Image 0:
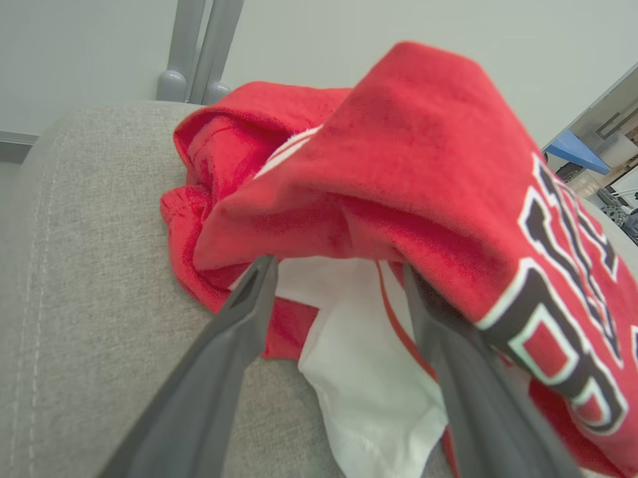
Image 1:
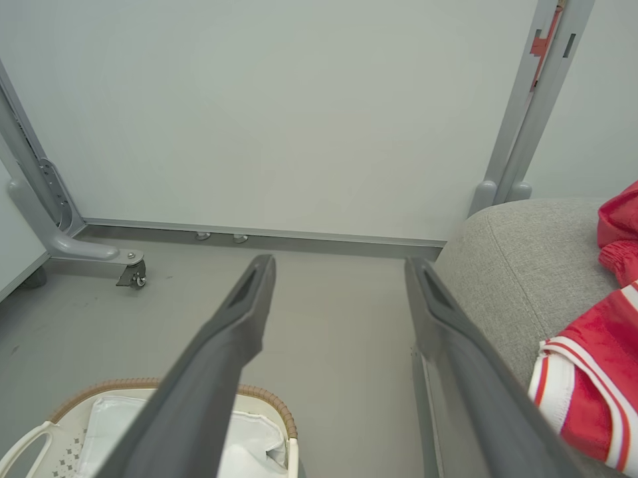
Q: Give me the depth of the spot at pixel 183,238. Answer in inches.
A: 34.8
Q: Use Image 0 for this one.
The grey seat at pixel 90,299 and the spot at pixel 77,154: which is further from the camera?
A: spot at pixel 77,154
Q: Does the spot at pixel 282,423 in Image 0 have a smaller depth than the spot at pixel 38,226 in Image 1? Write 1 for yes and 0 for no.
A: 1
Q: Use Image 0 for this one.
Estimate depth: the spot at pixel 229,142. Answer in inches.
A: 6.3
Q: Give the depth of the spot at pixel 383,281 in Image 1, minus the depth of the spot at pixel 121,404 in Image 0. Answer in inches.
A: 24.3
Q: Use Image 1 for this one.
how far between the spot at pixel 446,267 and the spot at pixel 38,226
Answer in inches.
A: 31.0
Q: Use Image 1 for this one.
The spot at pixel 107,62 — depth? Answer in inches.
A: 23.0
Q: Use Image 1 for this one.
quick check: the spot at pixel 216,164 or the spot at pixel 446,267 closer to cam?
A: spot at pixel 446,267
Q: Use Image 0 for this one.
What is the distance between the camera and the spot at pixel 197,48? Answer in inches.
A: 18.7
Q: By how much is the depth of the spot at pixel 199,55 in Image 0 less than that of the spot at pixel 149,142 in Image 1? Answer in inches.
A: 7.5
